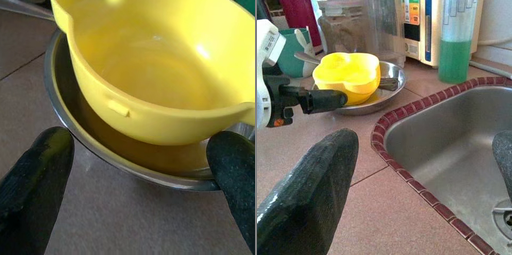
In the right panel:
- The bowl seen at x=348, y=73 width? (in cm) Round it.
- 10 cm
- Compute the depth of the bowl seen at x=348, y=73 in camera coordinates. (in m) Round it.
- 0.35 m
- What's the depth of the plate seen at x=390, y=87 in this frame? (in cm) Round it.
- 36 cm
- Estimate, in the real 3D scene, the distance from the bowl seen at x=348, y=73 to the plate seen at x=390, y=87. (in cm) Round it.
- 7 cm
